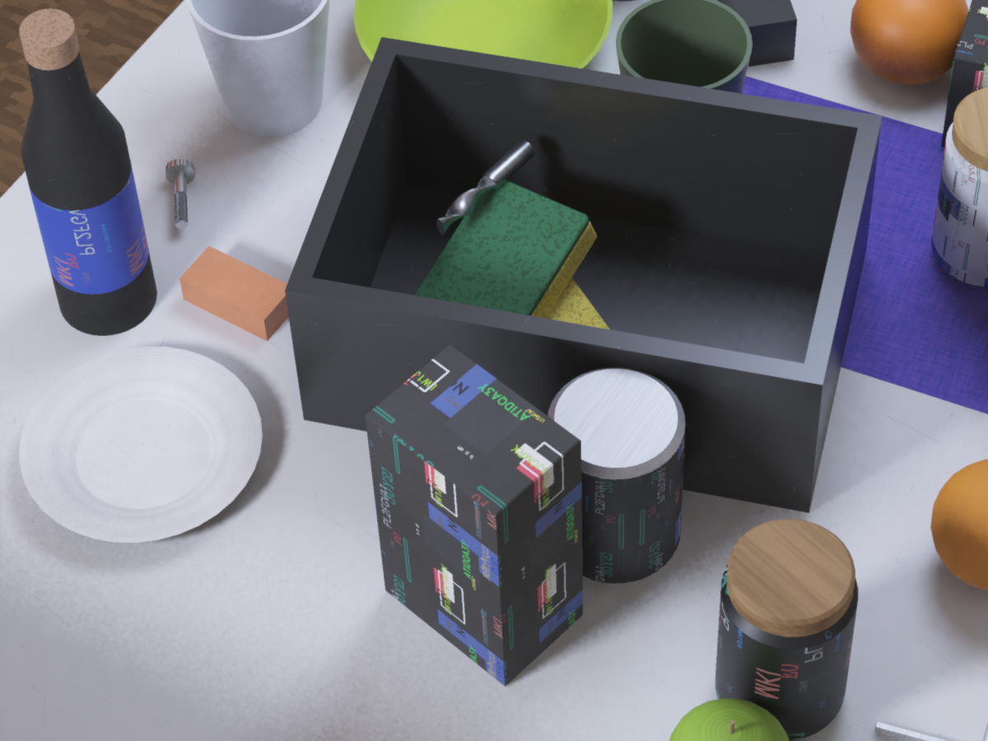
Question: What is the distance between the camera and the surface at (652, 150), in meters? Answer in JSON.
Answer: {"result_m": 1.62}

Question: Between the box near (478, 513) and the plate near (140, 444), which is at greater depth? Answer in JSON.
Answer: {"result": "plate"}

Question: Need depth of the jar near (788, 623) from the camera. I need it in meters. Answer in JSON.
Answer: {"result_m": 1.36}

